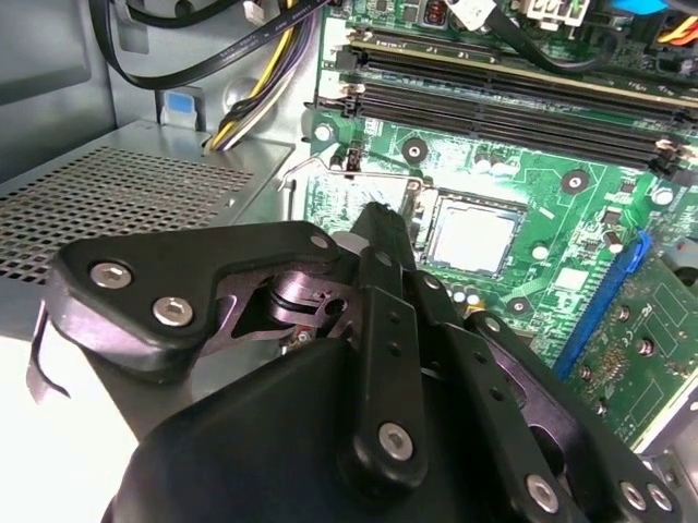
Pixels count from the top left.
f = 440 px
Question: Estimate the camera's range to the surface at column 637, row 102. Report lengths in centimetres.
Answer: 17.1

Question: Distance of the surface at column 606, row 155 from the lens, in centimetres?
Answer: 18.8

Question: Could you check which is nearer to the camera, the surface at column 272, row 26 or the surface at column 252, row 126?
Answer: surface at column 272, row 26

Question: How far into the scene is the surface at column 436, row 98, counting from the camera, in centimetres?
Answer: 18.8

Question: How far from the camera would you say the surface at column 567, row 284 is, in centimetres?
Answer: 22.8

